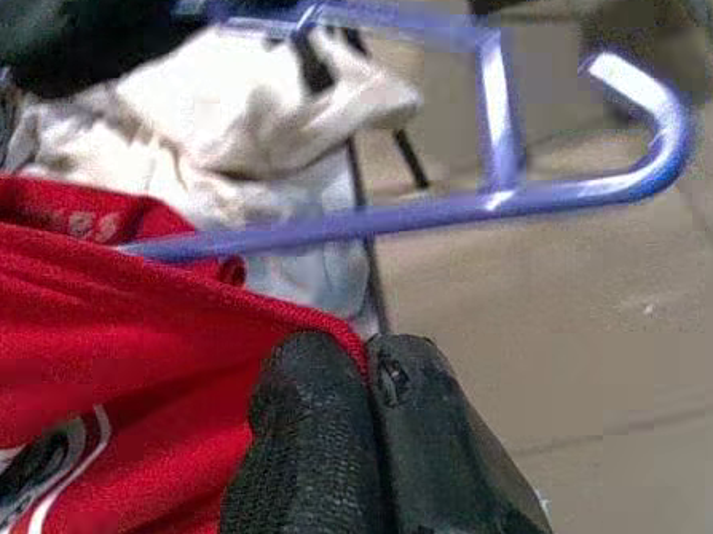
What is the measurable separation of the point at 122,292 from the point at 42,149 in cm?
23.6

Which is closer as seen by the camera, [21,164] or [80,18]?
[80,18]

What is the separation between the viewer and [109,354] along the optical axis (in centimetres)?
14.2

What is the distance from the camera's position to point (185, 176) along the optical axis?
285 mm

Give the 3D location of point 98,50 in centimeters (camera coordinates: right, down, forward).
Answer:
(-7.2, -6.0, 17.8)

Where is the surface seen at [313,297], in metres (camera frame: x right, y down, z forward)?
(-0.017, 0.012, 0.247)

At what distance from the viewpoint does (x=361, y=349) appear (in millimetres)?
96

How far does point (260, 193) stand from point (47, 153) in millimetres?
135

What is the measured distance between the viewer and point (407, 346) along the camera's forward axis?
8.6cm

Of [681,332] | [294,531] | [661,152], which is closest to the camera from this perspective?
[294,531]

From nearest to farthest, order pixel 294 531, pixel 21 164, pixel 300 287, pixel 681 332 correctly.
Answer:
pixel 294 531 → pixel 300 287 → pixel 21 164 → pixel 681 332

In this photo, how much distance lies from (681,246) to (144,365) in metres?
0.992

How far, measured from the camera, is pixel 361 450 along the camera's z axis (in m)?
0.066

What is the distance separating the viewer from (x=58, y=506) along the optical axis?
16.2cm

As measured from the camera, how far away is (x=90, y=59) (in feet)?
0.588

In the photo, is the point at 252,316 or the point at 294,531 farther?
the point at 252,316

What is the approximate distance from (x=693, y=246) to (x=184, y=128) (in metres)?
0.884

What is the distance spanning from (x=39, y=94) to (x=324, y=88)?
0.457 ft

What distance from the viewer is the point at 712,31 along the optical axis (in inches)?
46.37

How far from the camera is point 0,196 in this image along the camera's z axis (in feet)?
0.663

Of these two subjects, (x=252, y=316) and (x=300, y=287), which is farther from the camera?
(x=300, y=287)

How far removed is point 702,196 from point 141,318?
1047 mm

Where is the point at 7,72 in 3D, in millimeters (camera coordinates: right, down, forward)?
(-100, -56, 180)
